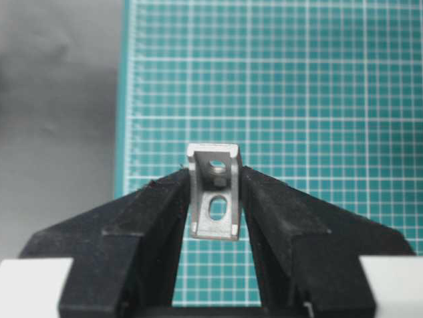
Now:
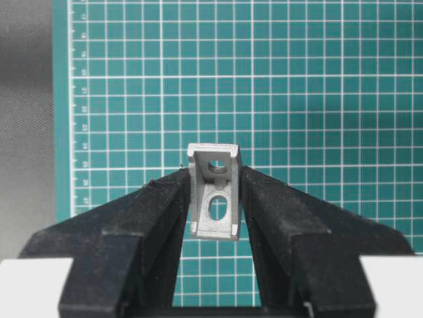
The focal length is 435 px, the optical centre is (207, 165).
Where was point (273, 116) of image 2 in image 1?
[261, 85]
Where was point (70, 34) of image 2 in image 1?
[131, 31]
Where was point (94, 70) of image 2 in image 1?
[145, 54]
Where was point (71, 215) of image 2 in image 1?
[126, 147]
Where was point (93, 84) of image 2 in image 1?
[144, 62]
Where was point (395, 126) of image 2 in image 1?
[342, 93]
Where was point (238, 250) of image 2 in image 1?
hidden
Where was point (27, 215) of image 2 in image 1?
[96, 148]
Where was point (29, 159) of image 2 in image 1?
[100, 110]
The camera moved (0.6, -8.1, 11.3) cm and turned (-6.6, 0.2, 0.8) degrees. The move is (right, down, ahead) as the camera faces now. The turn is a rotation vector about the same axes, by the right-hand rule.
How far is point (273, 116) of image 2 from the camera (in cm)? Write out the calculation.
Match in image 1: (261, 85)
Lens distortion: small
Corrected for the turn = (261, 85) rotated by (6.6, -0.2, -0.8) degrees = (259, 31)
Disparity in y = 31 - 116 = -85 px
Pixels from centre = 31 - 165 = -134 px
Depth = (focal length · move down - pixels from centre · move ahead) / disparity = (435 · (-8.1) - (-134) · 11.3) / (-85) = (-3523.5 - (-1514.2)) / (-85) = -2009.3 / (-85) = 23.6 cm
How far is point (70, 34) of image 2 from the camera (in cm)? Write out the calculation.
Match in image 1: (131, 31)
Lens distortion: small
Corrected for the turn = (131, 31) rotated by (6.6, -0.2, -0.8) degrees = (124, -25)
Disparity in y = -25 - 34 = -59 px
Pixels from centre = -25 - 165 = -190 px
Depth = (focal length · move down - pixels from centre · move ahead) / disparity = (435 · (-8.1) - (-190) · 11.3) / (-59) = (-3523.5 - (-2147)) / (-59) = -1376.5 / (-59) = 23.3 cm
